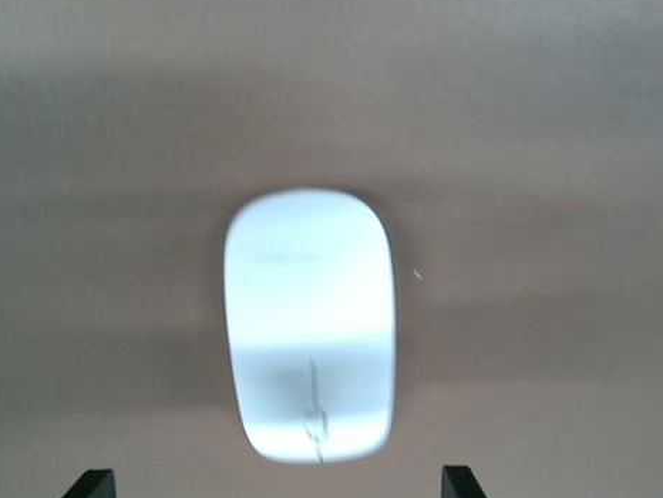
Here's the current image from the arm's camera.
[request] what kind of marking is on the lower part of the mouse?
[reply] a thin, dark crack-like line
[request] Let me know the depth of the mouse at pixel column 309, row 327.
[reply] Approximately 0.201 m.
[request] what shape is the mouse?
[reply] it's a long rounded rectangle, close to an oval.
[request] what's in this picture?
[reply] a white computer mouse sits on a plain brownish surface, with two dark gripper tips poking in at the bottom edge.
